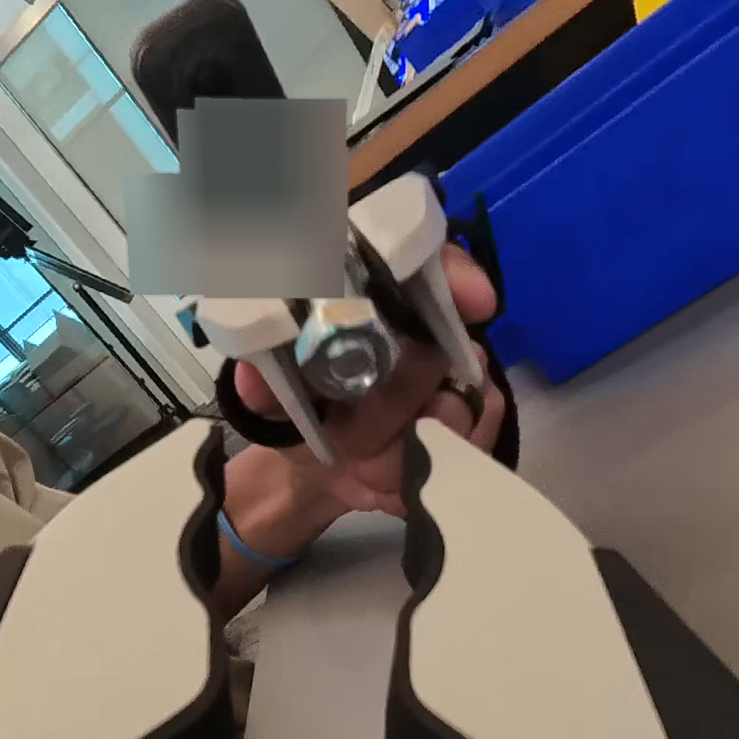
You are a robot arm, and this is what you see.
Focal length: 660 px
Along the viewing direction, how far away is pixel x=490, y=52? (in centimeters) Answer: 73 cm
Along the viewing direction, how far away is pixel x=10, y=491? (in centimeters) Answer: 39 cm
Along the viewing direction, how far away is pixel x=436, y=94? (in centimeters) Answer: 73 cm
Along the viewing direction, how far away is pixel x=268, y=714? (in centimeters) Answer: 27 cm
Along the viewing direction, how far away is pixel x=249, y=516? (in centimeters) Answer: 34 cm
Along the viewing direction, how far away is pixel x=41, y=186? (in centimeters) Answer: 466 cm
